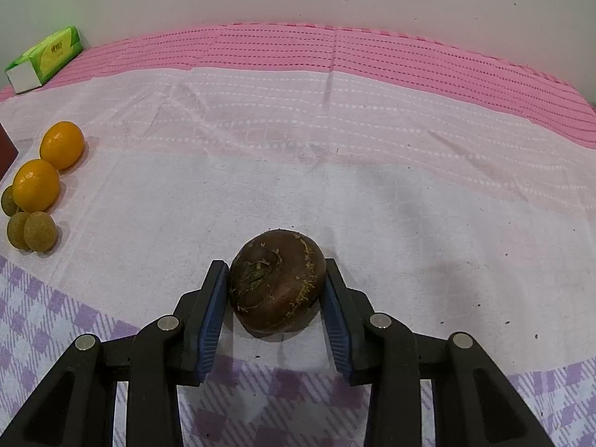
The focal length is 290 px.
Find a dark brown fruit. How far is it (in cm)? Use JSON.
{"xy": [277, 275], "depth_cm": 9.7}
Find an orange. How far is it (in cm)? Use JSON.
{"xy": [61, 147], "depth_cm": 16.9}
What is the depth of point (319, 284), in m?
0.099
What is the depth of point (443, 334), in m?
0.100
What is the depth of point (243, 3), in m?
0.333
